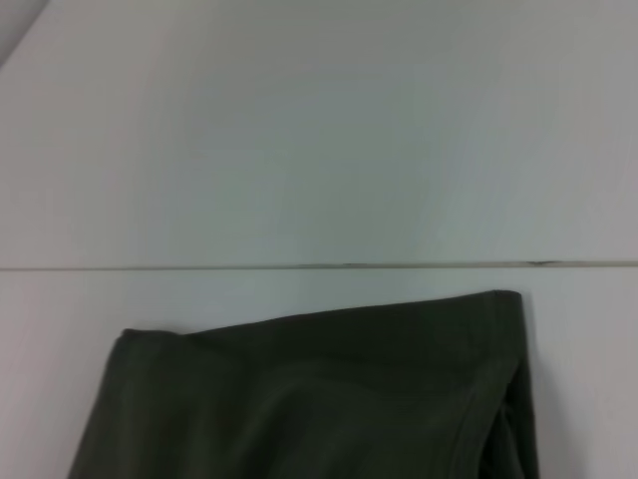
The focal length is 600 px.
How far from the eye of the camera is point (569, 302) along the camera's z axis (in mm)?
307

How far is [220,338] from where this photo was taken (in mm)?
388

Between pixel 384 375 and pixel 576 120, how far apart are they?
0.198 m

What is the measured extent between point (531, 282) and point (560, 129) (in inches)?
4.41

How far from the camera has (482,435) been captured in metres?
0.285

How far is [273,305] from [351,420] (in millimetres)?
99

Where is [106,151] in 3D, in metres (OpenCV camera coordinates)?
(-0.212, -0.087, 0.589)

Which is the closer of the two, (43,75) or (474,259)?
(474,259)

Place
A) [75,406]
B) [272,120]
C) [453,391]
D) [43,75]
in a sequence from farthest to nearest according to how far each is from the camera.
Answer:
[43,75] > [272,120] > [75,406] > [453,391]

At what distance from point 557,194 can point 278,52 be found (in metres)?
0.318

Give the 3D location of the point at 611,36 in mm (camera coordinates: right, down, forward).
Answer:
(191, -136, 405)

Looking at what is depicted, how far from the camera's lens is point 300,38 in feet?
1.856

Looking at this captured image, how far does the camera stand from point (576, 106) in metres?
0.382

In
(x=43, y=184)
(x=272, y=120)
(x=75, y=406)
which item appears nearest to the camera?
(x=75, y=406)

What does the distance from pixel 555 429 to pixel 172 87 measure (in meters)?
0.486

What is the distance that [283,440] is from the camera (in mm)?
325

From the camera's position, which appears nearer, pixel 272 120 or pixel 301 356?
pixel 301 356

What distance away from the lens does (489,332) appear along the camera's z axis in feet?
1.024

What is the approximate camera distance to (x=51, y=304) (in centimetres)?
48.2

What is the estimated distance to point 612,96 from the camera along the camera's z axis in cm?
37.5

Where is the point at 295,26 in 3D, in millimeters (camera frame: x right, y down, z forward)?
(-28, -206, 583)

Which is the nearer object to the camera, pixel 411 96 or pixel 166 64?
pixel 411 96

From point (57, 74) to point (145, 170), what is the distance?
29.6cm
